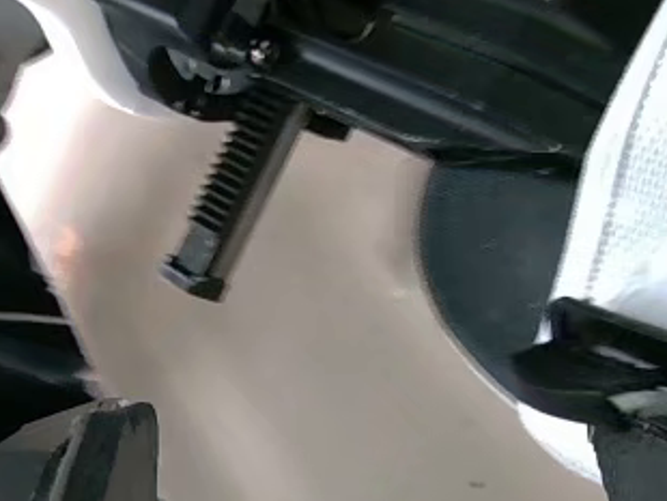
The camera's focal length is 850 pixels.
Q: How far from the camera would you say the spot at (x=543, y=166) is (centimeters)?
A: The camera is 13.3cm from the spot at (x=543, y=166).
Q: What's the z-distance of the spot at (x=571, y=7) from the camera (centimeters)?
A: About 14.4cm from the camera.
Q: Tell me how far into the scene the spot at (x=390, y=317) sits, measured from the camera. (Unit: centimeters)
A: Roughly 18.7cm from the viewpoint.
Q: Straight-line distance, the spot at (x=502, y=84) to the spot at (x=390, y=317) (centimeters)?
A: roughly 7.2cm
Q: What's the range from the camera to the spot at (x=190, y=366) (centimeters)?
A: Close to 24.1cm.
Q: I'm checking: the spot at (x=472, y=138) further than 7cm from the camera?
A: Yep
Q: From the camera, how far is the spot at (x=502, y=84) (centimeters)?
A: I'd estimate 12.9cm.
